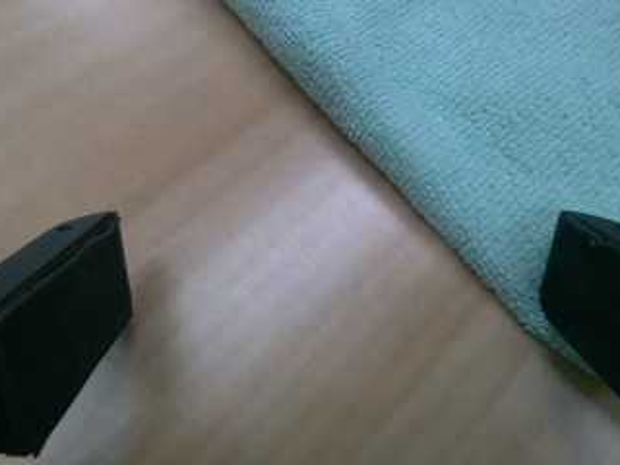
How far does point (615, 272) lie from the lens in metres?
0.070

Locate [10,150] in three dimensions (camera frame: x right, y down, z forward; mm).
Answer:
(-82, -23, 114)

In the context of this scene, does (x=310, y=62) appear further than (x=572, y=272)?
Yes

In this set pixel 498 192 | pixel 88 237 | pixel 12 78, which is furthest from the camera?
pixel 12 78

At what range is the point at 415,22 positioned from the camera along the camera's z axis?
115 mm

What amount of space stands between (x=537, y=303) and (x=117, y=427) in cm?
9.3

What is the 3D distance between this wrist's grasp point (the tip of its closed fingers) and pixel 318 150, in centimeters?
2.6

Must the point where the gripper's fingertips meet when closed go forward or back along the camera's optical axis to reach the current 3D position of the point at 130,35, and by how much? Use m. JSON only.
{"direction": "forward", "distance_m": 0.018}

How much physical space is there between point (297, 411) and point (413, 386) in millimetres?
26

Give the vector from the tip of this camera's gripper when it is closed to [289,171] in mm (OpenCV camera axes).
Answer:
(-15, -18, 1)

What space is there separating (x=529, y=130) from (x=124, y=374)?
0.361ft

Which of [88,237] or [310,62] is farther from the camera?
[310,62]

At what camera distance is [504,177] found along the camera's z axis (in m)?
0.095

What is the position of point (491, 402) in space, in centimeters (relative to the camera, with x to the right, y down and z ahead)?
(4.0, 3.7, 9.2)

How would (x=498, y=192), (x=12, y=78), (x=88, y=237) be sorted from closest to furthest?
(x=88, y=237) < (x=498, y=192) < (x=12, y=78)

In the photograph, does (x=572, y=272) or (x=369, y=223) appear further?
(x=369, y=223)

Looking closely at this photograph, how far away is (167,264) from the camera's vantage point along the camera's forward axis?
103 millimetres

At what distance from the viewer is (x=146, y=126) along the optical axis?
0.117 meters

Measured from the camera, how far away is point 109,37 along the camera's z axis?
12.9 cm

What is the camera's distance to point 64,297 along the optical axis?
6.5cm

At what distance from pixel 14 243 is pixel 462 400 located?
11.3 cm

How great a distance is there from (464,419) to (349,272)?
4.1 cm

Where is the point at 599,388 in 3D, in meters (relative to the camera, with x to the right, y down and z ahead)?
(0.064, 0.035, 0.093)

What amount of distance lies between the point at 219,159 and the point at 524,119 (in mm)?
78

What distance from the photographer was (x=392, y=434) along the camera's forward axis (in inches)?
3.52

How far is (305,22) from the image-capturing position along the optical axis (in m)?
0.104

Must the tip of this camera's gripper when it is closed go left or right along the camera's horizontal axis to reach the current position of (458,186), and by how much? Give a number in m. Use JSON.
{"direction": "right", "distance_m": 0.023}
